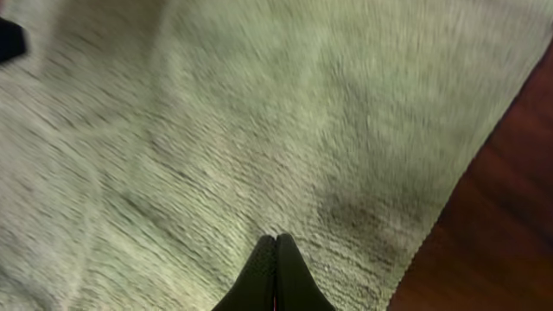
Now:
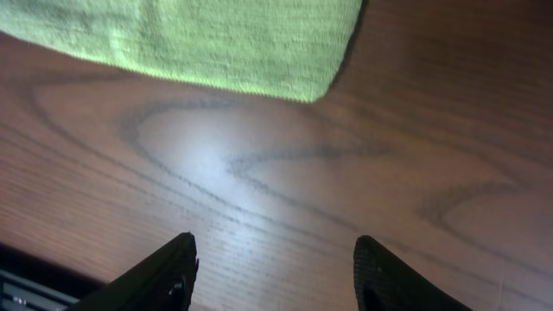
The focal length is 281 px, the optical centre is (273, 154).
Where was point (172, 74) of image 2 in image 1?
out of view
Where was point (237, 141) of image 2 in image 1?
out of view
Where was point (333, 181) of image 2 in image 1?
out of view
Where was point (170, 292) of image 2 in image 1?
on the gripper
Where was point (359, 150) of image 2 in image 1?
out of view
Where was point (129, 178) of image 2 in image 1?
out of view
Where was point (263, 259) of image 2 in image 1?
out of view
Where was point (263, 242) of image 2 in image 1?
out of view
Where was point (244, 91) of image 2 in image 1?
out of view
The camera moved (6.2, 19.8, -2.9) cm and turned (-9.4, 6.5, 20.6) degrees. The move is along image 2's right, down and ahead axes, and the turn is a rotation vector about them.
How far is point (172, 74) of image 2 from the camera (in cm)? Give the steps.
In image 1: out of view, so can't triangulate
Estimated depth ≈ 20.0 cm
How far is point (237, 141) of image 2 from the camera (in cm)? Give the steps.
In image 1: out of view, so can't triangulate
Estimated depth ≈ 20.9 cm
